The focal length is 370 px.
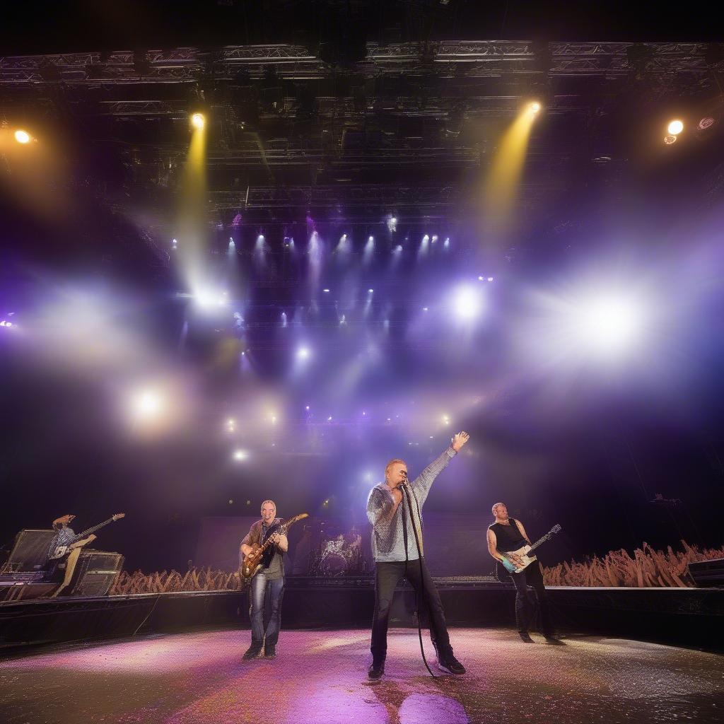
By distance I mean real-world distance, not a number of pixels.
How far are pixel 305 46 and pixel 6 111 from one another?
5.84 metres

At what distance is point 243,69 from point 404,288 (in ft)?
20.5

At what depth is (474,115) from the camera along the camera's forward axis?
24.0 feet

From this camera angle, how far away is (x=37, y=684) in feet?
9.80

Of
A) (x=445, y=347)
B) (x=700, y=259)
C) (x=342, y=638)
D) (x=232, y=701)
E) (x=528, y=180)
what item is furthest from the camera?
(x=445, y=347)

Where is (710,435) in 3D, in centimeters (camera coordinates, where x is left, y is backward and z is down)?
(-735, -776, 154)

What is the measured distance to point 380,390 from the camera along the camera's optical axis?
43.5ft

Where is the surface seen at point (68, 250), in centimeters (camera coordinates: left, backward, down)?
(665, -834, -252)

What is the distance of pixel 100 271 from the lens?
8.84m

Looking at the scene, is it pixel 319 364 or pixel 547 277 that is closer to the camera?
pixel 547 277

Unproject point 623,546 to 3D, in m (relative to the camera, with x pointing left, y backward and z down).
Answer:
(-6.43, -9.07, 4.55)

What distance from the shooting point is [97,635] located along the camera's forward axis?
5.67m

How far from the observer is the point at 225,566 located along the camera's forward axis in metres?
12.8

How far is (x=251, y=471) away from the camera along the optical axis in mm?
13297

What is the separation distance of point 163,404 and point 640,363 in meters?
13.1

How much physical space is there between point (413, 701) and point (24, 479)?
10.9 metres

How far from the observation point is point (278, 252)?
33.6 ft

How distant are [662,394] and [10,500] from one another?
15593 mm

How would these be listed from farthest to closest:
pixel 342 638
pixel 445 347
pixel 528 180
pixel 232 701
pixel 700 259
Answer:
pixel 445 347 > pixel 528 180 > pixel 700 259 > pixel 342 638 > pixel 232 701

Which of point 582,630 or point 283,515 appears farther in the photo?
point 283,515

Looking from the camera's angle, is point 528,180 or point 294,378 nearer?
point 528,180

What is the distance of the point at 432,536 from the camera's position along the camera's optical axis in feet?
42.4

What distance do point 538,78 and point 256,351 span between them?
34.2 feet
